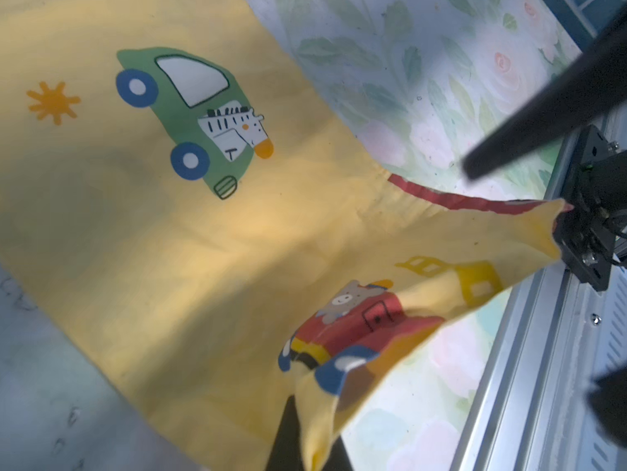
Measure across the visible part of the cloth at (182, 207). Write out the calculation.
Physical size ≈ 18.9 cm
Opposite edges: (85, 353), (285, 54)
Size in pixels = √((285 - 85)² + (353 - 54)²) = 360 px
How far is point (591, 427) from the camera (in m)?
0.216
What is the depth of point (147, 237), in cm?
12.6
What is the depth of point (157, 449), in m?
0.111
